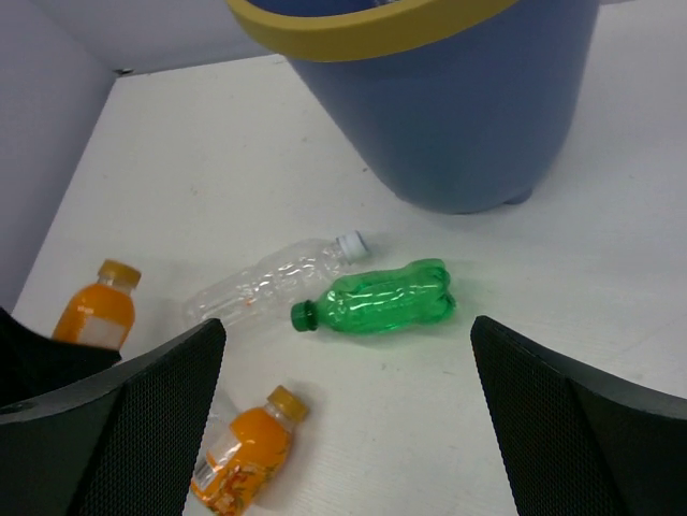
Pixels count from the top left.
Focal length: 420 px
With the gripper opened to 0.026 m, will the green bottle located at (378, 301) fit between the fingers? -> No
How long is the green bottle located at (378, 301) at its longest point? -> Somewhere around 0.158 m.
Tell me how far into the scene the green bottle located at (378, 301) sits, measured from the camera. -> About 0.389 m from the camera.
